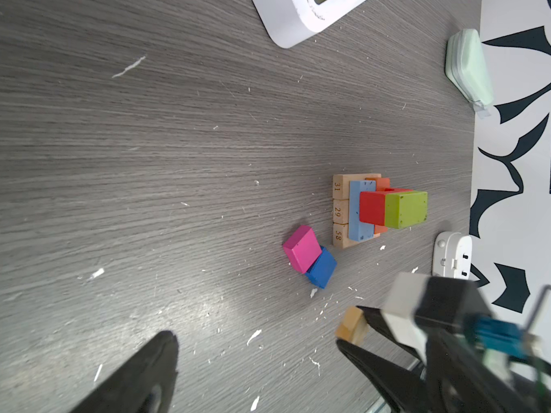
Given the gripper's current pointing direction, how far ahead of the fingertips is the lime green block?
16.4 cm

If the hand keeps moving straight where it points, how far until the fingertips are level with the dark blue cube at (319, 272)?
14.7 cm

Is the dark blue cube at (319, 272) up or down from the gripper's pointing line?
down

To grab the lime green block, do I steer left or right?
right

